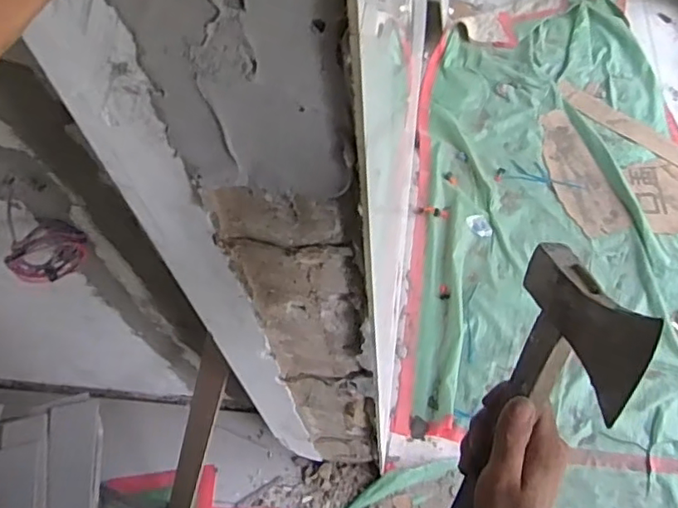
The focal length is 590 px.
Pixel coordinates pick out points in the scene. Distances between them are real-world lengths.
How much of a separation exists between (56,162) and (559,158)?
1.93 m

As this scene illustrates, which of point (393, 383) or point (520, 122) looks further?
point (520, 122)

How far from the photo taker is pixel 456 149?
231.7cm

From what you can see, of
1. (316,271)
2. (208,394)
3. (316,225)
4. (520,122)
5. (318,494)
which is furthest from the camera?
(520,122)

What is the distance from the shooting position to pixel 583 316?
395 mm

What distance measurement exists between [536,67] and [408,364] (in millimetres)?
1471

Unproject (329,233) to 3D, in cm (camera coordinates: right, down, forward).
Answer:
(-0.9, -2.3, 66.0)

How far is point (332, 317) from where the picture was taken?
0.86m

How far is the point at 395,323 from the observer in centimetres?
195.9

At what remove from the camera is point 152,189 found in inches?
24.22

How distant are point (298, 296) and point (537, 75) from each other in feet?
6.81

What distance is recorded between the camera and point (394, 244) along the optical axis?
2084mm

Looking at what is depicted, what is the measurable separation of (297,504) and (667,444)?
3.667 feet

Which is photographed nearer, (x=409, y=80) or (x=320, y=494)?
(x=320, y=494)

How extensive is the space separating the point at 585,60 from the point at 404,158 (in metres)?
0.99

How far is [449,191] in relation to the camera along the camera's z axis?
7.231 feet

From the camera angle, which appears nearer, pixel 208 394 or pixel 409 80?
pixel 208 394

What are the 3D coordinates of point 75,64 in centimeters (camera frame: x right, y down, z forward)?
(-20.5, -15.0, 48.4)

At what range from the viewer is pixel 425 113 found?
243.1cm

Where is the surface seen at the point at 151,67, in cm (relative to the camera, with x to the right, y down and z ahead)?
(-14.4, -14.6, 47.5)

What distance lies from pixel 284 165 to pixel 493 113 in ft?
6.65

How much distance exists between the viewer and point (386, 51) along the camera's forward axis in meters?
2.57

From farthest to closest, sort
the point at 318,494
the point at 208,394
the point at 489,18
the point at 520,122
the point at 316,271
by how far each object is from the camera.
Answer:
1. the point at 489,18
2. the point at 520,122
3. the point at 318,494
4. the point at 208,394
5. the point at 316,271
